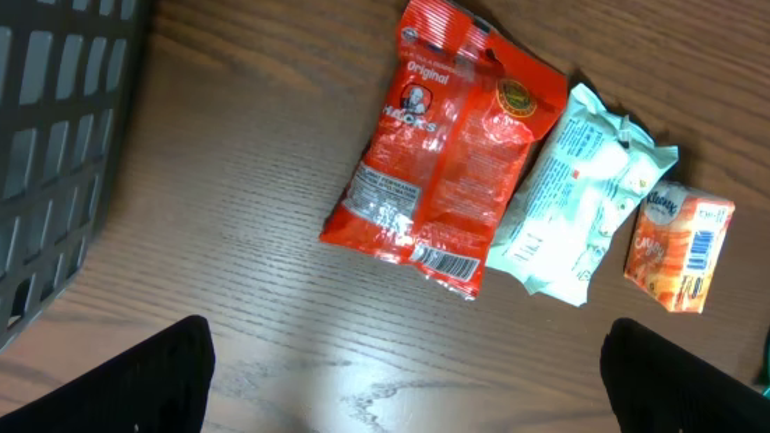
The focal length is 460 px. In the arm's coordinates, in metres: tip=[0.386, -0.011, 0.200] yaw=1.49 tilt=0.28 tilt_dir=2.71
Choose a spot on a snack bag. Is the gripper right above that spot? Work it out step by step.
Snack bag: pixel (477, 97)
Going straight down, the gripper lands at: (372, 182)
Offset right in the picture ≈ 0.059 m
Offset up in the picture ≈ 0.050 m
Picture right, in the arm's axes = (cos(yaw), sin(yaw)) = (cos(1.49), sin(1.49)) = (0.081, 0.997)
Picture up, in the arm's axes = (-sin(yaw), cos(yaw)) = (-0.997, 0.081)
Move = offset right × picture right + offset up × picture up = 0.059 × (0.081, 0.997) + 0.050 × (-0.997, 0.081) = (-0.045, 0.063) m
Target = tip + move = (0.386, -0.011) + (-0.045, 0.063) = (0.341, 0.052) m
Distance to move = √((-0.045)² + 0.063²) = 0.077 m
Lined up (within 0.02 m)? 0.077 ≥ 0.02, so no
